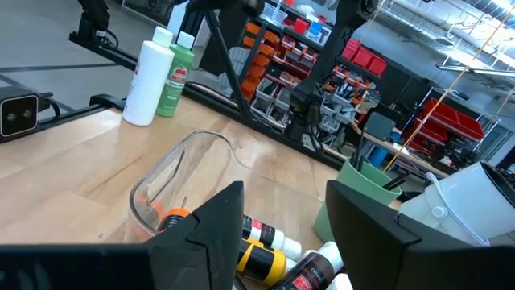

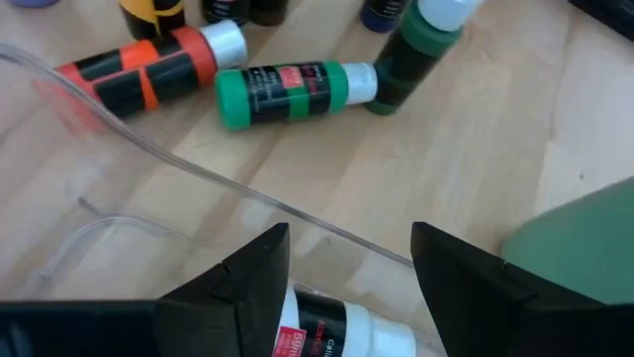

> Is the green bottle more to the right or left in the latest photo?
Right.
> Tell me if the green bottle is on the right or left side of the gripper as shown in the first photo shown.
Left.
